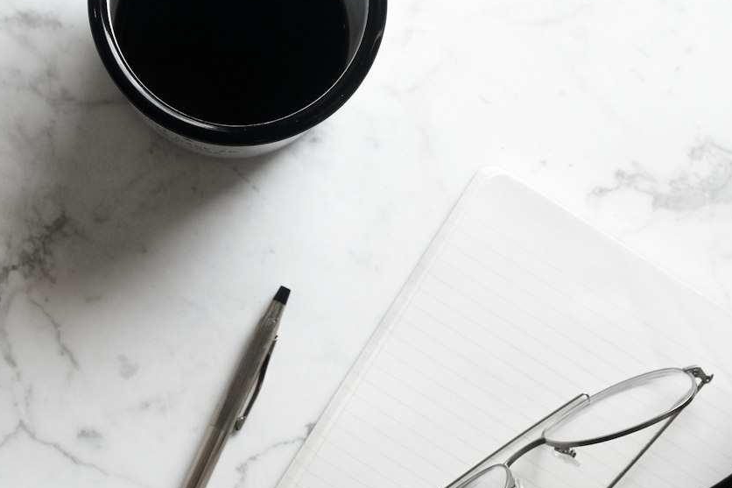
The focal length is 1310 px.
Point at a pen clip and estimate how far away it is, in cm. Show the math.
Location: (255, 388)
Edge pixels: (235, 433), (276, 339)
Size in the image = sqrt((276 - 235)**2 + (433 - 339)**2) = 103 px
Actual size ~ 3.5 cm
Depth = focal length * actual size / size in the image = 1310 * 3.5 / 103 = 44.5 cm
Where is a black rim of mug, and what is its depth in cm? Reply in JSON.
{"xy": [241, 130], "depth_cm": 36.9}
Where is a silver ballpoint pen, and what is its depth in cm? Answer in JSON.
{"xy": [207, 456], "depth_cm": 44.8}
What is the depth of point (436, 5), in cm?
46.5
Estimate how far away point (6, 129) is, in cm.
45.3
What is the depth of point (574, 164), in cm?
46.7
